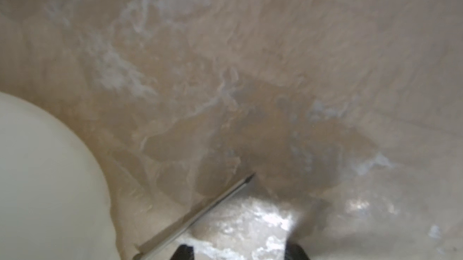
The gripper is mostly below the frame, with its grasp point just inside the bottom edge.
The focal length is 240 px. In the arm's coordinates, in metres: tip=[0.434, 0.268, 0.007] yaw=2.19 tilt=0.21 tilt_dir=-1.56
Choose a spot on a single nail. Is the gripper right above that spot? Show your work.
Single nail: at (193, 218)
Spot straight below the gripper: (242, 244)
Offset right in the picture: about -0.021 m
Offset up in the picture: about 0.009 m
Picture right, in the arm's axes = (cos(yaw), sin(yaw)) = (cos(2.19), sin(2.19)) = (-0.580, 0.814)
Picture up, in the arm's axes = (-sin(yaw), cos(yaw)) = (-0.814, -0.580)
Move = offset right * picture right + offset up * picture up = -0.021 * (-0.580, 0.814) + 0.009 * (-0.814, -0.580) = (0.005, -0.022) m
New position = tip + move = (0.434, 0.268) + (0.005, -0.022) = (0.439, 0.246) m
Distance to move = sqrt(0.005^2 + (-0.022)^2) = 0.023 m
Lined up (within 0.02 m)? 0.023 >= 0.02, so no
